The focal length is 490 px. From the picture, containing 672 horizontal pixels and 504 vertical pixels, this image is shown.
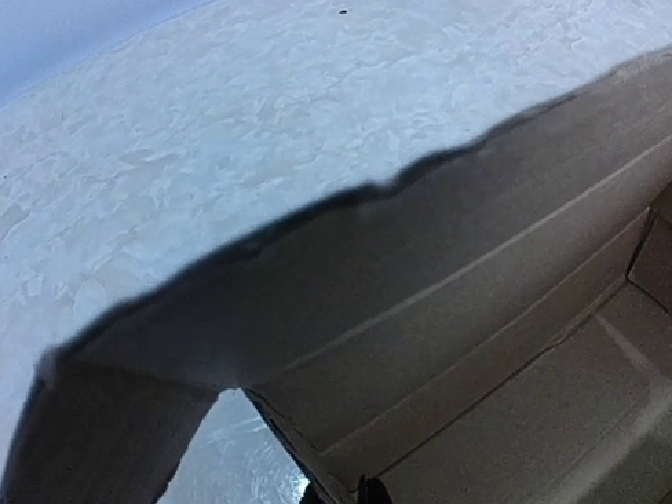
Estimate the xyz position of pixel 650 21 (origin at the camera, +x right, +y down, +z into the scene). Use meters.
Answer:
(0.296, -0.218, 0.356)

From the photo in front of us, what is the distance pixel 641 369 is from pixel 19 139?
48.5 centimetres

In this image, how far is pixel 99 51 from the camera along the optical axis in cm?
43.1

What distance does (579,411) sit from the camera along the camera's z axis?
187 mm

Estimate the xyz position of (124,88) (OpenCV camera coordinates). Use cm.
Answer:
(-18.1, -14.0, 37.5)

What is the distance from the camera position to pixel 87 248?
27.8 cm

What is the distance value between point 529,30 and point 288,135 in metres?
0.223

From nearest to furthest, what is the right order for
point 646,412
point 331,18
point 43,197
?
point 646,412 → point 43,197 → point 331,18

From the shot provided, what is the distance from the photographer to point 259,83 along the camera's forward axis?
0.348 metres

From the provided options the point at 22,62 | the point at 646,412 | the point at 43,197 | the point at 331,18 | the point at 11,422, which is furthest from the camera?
the point at 22,62

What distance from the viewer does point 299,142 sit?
304 mm

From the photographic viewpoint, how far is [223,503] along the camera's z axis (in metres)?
0.187

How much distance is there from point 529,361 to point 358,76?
23.2cm

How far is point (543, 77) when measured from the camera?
316 millimetres

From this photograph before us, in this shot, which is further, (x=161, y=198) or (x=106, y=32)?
(x=106, y=32)

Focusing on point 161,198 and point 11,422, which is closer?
point 11,422

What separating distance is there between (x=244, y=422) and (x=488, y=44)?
319 millimetres

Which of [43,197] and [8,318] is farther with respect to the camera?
[43,197]

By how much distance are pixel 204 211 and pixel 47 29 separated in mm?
334

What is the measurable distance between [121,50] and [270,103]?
21.1 cm

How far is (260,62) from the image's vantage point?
364 mm

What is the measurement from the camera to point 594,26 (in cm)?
35.3

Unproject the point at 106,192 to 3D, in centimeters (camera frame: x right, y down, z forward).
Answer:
(-15.6, -4.1, 30.5)
